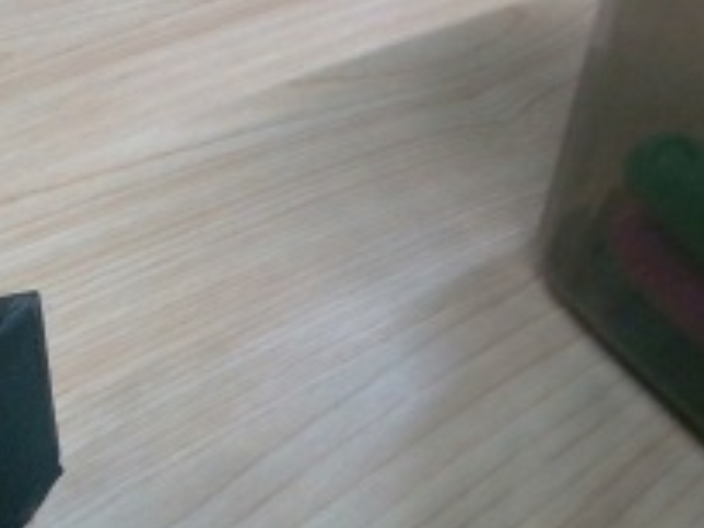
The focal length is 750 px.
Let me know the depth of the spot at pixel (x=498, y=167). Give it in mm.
221mm
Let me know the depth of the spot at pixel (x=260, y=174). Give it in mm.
210mm
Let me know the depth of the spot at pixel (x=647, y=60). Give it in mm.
140mm
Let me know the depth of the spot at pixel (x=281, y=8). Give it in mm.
267mm
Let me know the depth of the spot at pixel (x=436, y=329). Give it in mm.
180mm
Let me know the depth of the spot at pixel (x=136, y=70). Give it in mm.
235mm
